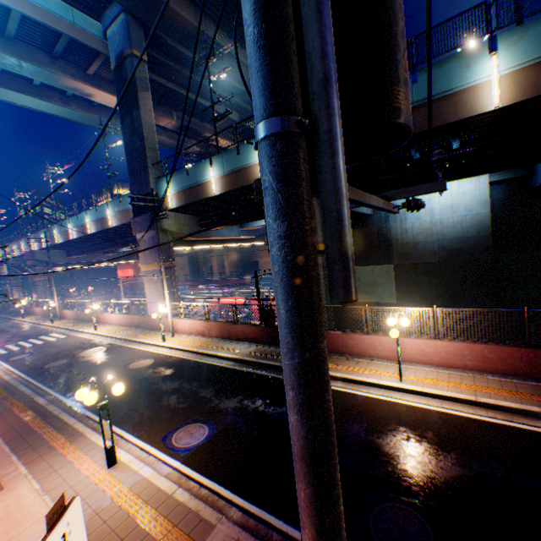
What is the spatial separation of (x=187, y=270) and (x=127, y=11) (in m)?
49.4

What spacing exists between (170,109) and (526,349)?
40.3 metres

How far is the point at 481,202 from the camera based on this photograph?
57.5ft

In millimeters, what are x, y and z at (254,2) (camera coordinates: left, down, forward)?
(60, -1029, 1037)

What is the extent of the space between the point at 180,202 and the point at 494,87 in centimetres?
1884

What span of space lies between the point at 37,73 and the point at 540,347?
126 ft

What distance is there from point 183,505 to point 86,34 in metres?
34.0

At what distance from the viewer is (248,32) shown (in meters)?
1.08

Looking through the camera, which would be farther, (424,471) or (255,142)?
(424,471)

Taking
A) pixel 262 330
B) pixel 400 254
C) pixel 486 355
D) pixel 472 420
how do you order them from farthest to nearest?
pixel 400 254 → pixel 262 330 → pixel 486 355 → pixel 472 420

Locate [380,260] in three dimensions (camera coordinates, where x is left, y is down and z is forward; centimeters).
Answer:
(-876, -77, 2148)

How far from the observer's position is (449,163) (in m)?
13.6

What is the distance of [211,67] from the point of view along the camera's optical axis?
2739 cm

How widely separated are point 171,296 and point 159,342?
6.02 meters

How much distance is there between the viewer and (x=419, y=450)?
6.58 meters

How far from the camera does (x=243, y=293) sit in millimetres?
44125

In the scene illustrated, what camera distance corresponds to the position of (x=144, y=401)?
34.5 ft

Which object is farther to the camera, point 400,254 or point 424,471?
point 400,254

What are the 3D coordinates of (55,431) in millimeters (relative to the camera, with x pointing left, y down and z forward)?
(6959, 5209, 8750)

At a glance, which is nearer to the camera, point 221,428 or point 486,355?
point 221,428

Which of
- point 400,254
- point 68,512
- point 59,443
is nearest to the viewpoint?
point 68,512

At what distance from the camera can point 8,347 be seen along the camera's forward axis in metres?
21.8

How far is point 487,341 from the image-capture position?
361 inches
